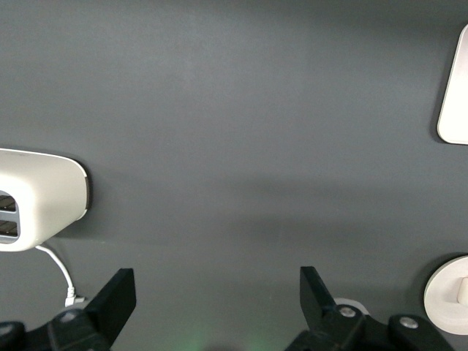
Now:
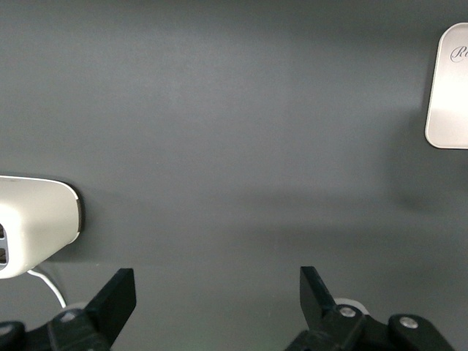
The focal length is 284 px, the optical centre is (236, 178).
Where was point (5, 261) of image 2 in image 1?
[16, 234]
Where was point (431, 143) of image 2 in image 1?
[442, 138]
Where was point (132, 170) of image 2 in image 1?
[142, 150]
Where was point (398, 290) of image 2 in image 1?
[397, 280]
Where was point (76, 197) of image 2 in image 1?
[85, 175]
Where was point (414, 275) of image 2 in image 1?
[413, 266]
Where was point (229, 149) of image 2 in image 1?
[241, 134]
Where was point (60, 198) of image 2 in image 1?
[69, 175]
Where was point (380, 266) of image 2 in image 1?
[381, 256]
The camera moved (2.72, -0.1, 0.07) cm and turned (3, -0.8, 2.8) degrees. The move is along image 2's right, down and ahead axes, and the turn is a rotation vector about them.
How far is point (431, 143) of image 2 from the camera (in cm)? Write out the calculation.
In image 1: (442, 138)
Lens distortion: small
Corrected for the turn = (442, 138) rotated by (-3, 0.8, -2.8) degrees = (445, 143)
Parallax in x = 445 - 431 = 14 px
Pixels from centre = 445 - 236 = 209 px
Depth = (focal length × move right - pixels from centre × move ahead) / parallax = (284 × 2.72 - 209 × 0.07) / 14 = (772.48 - 14.63) / 14 = 757.85 / 14 = 54.1 cm
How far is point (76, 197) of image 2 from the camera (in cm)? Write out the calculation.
In image 1: (85, 175)
Lens distortion: small
Corrected for the turn = (85, 175) rotated by (-3, 0.8, -2.8) degrees = (90, 197)
Parallax in x = 90 - 76 = 14 px
Pixels from centre = 90 - 236 = -146 px
Depth = (focal length × move right - pixels from centre × move ahead) / parallax = (284 × 2.72 - (-146) × 0.07) / 14 = (772.48 - (-10.22)) / 14 = 782.7 / 14 = 55.9 cm
